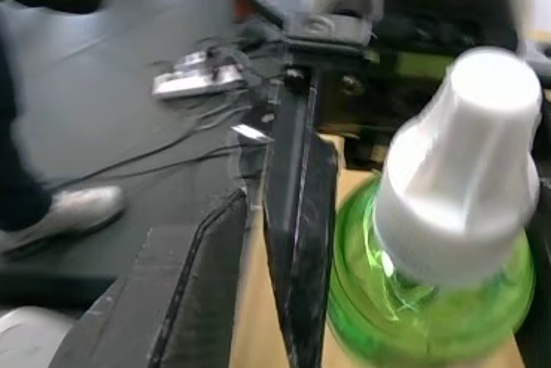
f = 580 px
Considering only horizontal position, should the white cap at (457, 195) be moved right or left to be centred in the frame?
Left
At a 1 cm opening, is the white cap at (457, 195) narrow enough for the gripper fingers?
No
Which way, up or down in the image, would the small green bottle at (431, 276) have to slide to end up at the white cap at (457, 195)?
Up
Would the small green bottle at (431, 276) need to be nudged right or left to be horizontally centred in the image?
Left
